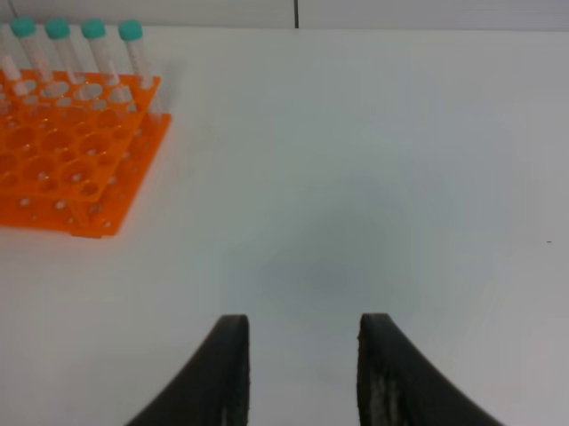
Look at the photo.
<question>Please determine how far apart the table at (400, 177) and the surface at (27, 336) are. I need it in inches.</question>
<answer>13.5</answer>
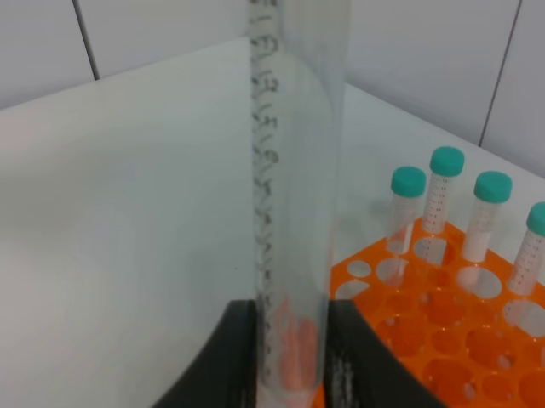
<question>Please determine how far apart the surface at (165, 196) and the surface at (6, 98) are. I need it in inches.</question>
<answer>11.8</answer>
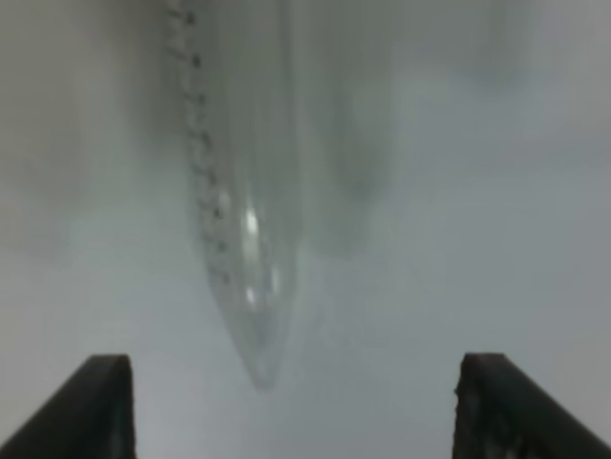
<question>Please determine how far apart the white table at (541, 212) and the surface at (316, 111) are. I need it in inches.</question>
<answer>1.9</answer>
